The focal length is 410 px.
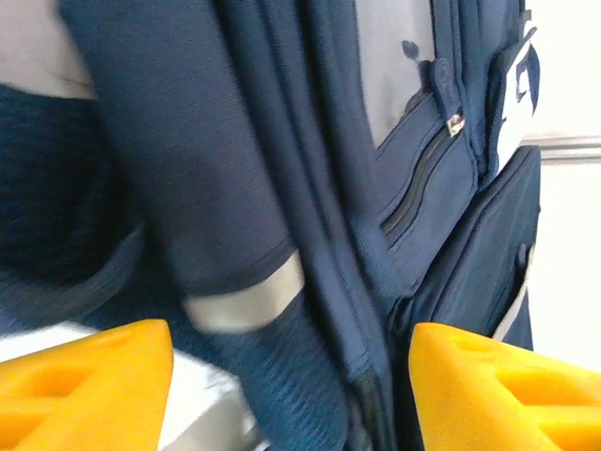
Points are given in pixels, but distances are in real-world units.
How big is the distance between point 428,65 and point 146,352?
6.89 inches

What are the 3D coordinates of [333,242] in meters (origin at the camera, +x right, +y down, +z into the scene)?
(0.011, 0.005, 0.134)

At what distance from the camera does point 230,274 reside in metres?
0.101

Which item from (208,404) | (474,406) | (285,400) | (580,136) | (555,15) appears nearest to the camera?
(474,406)

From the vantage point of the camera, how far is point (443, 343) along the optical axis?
0.262ft

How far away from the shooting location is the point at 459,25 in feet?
0.691

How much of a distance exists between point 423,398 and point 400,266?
0.083 m

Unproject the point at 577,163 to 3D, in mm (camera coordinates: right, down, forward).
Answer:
(460, -103, 690)

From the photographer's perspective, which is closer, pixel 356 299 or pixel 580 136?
pixel 356 299

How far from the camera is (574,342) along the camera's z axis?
0.612m

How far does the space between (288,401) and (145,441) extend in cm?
4.9

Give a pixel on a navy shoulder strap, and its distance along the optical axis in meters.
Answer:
[269, 344], 0.112 meters

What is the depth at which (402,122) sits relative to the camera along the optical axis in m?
0.173

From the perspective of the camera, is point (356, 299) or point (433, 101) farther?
point (433, 101)

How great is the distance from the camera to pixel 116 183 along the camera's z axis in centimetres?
9.4

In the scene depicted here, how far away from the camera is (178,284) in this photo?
0.340ft

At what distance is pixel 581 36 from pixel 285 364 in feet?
1.846

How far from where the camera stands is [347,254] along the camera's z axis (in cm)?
14.0
